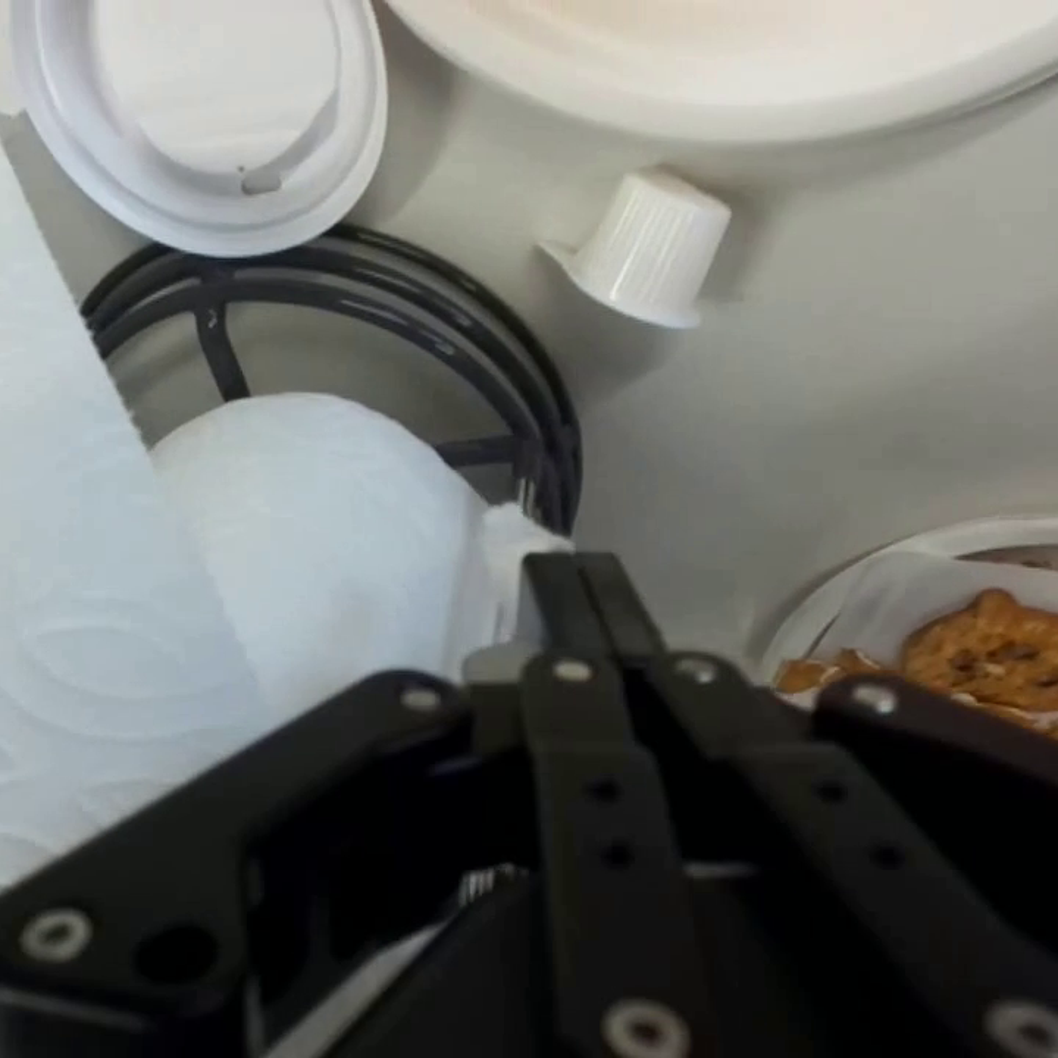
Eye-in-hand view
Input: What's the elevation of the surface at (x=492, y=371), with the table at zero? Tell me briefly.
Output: Measured up from the table, the surface at (x=492, y=371) is at 1.8 centimeters.
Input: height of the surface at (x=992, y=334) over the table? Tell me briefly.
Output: Relative to the table, the height of the surface at (x=992, y=334) is 0.0 centimeters.
